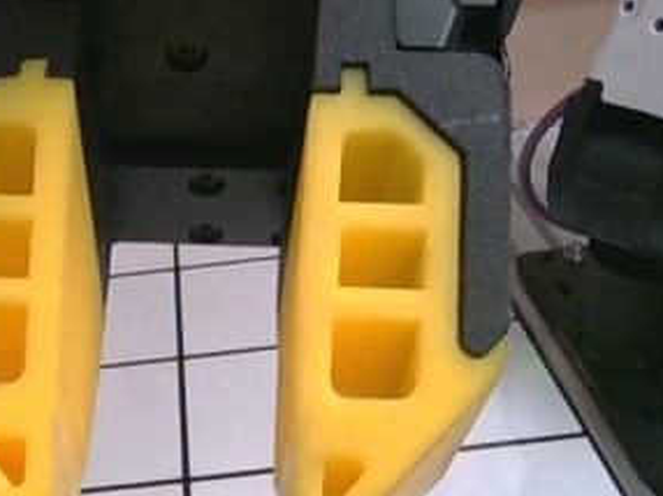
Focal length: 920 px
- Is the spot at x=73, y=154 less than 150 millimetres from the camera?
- yes
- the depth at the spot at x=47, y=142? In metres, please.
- Depth: 0.115 metres.
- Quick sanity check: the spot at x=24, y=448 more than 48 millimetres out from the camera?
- yes
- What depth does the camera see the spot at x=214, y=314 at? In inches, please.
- About 22.4 inches.
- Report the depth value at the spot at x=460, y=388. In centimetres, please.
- That's 11.3 centimetres.
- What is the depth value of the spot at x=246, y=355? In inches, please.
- Roughly 21.0 inches from the viewpoint.
